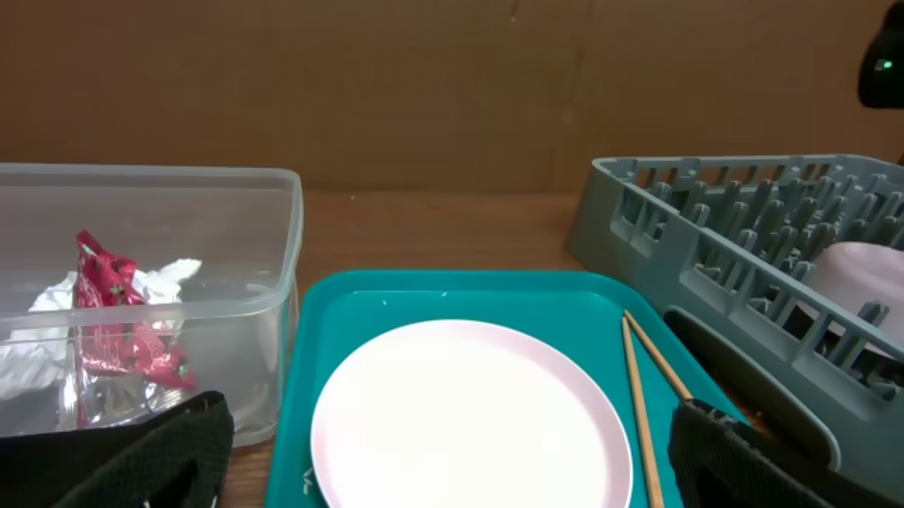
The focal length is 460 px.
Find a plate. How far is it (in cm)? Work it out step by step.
Position in the image: (466, 421)
Edges: (314, 414), (616, 414)
Apparent span = 616 − 314 = 302 px
Physical span ≈ 18.7 cm
Distance from the camera = focal length × physical span / apparent span = 460 × 18.7 / 302 = 28.5 cm
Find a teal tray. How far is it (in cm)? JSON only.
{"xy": [562, 305], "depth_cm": 42.2}
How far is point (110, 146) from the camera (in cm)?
52.1
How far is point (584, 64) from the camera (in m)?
0.580
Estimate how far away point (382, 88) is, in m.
0.546
